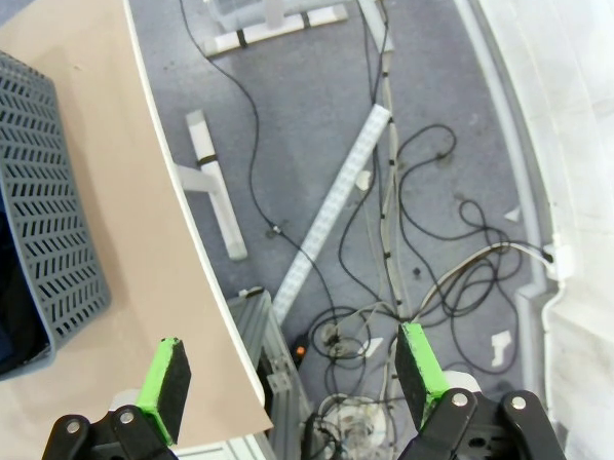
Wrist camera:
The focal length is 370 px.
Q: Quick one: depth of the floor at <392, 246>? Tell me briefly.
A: Relative to the camera, the floor at <392, 246> sits at a depth of 123.9 cm.
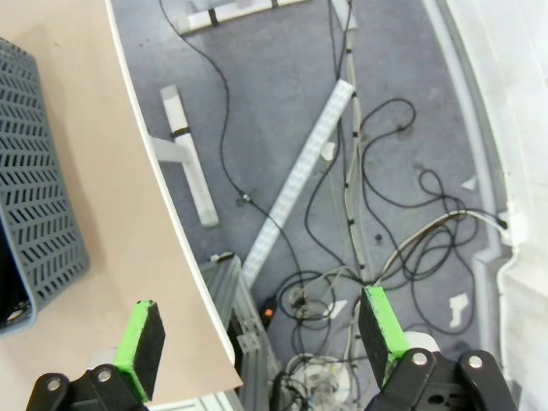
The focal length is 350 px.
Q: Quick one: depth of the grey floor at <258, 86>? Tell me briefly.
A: Relative to the camera, the grey floor at <258, 86> sits at a depth of 119.2 cm.
